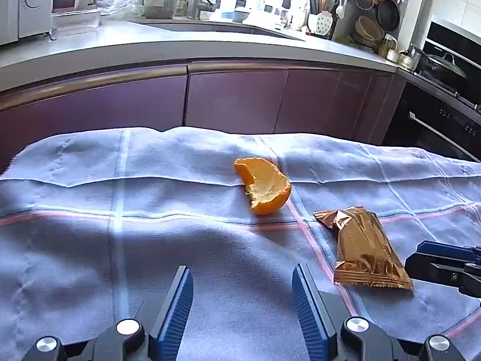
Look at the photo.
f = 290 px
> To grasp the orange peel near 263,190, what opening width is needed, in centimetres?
4.0
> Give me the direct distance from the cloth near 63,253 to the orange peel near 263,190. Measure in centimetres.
17.9
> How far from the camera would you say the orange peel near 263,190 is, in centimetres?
26.3
